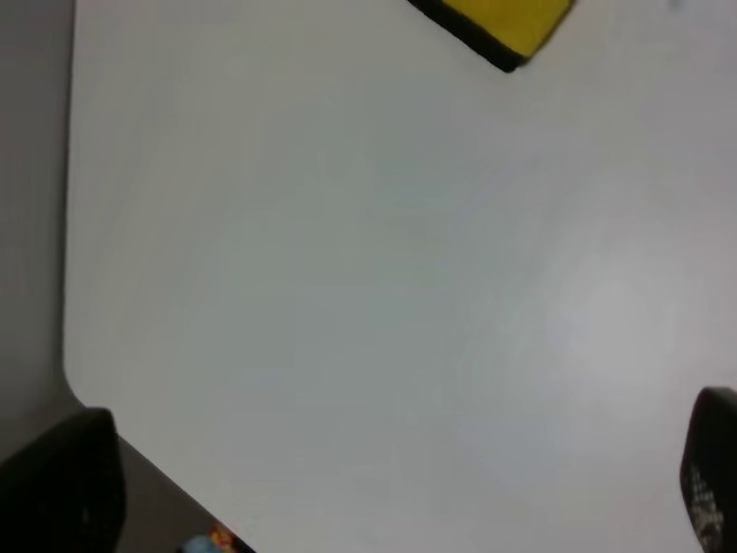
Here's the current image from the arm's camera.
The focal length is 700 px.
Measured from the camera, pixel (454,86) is 14 in away.
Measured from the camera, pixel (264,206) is 18 in away.
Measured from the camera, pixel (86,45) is 22 in away.
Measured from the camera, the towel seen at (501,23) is 13 in away.
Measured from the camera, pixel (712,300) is 11 in away.
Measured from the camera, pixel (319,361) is 17 in away.
